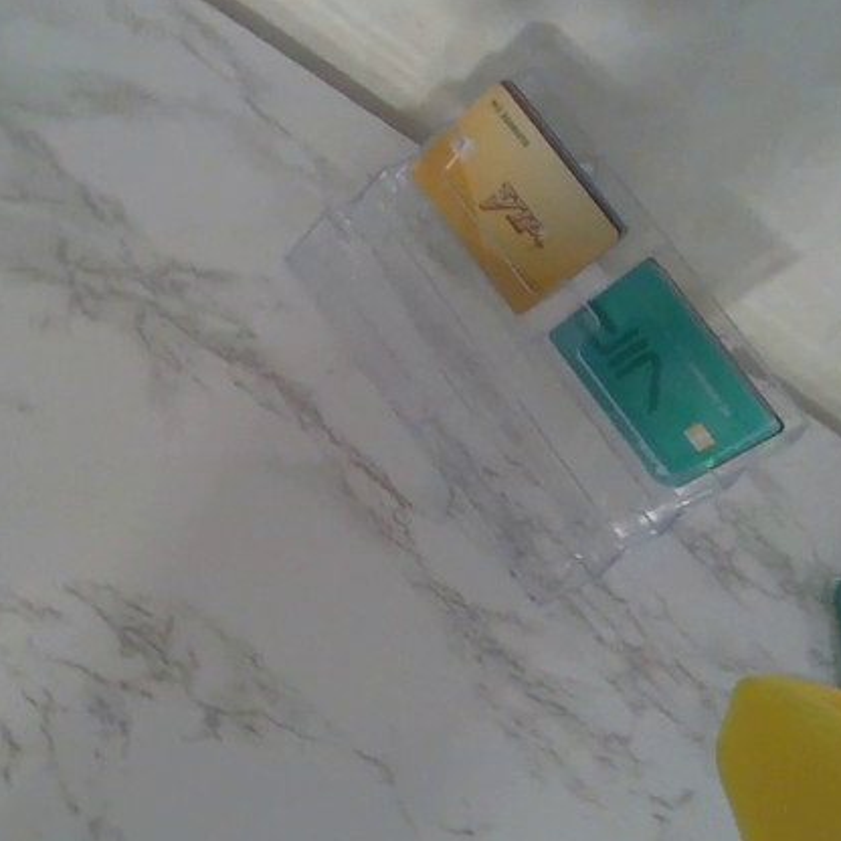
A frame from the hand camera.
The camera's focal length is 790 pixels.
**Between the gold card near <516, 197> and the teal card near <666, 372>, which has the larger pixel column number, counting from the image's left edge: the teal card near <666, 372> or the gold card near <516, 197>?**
The teal card

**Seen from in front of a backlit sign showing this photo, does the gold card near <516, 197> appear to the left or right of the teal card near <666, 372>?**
Left

